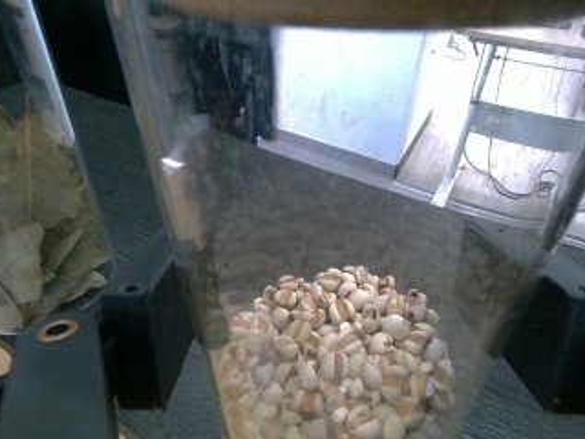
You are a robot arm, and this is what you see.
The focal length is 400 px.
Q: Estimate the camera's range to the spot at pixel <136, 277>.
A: Around 2.9 in
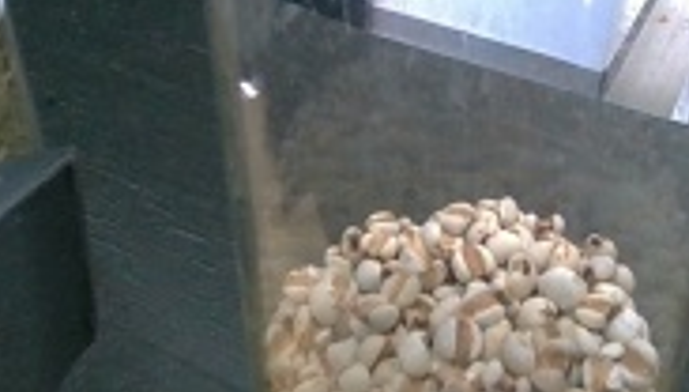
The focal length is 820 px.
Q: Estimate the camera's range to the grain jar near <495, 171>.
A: Around 3.1 in
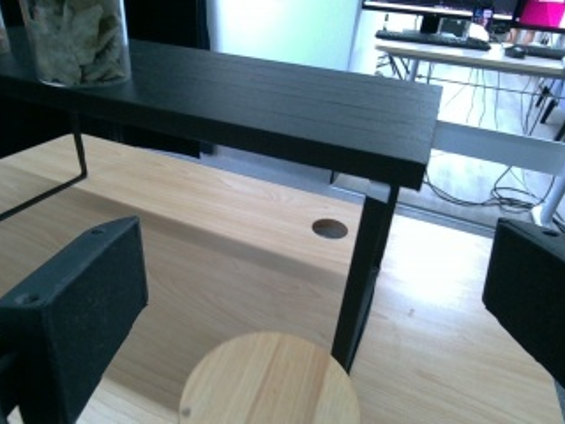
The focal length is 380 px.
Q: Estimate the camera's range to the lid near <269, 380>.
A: Around 5.9 in
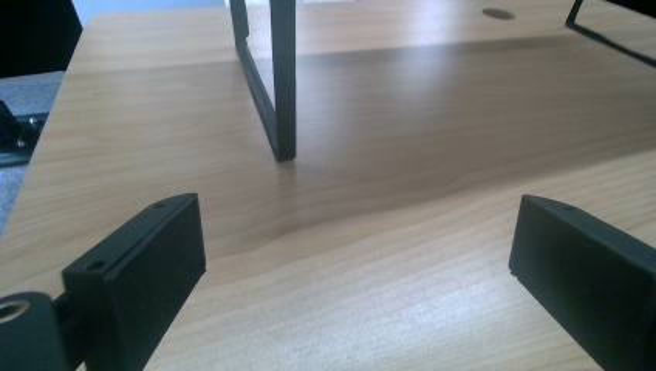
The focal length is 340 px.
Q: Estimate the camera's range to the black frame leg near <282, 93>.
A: Around 7.5 in
